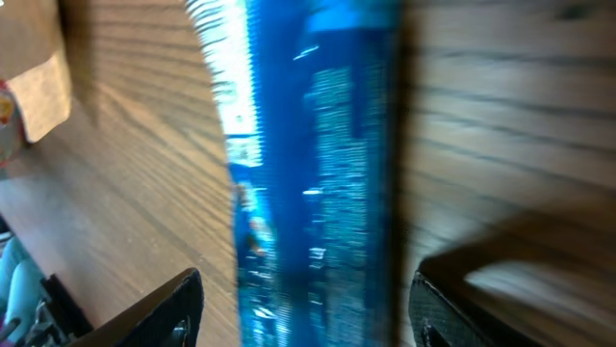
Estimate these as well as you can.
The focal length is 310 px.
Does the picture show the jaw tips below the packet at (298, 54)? yes
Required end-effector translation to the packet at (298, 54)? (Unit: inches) left by 0.1 in / up by 2.6 in / forward by 0.5 in
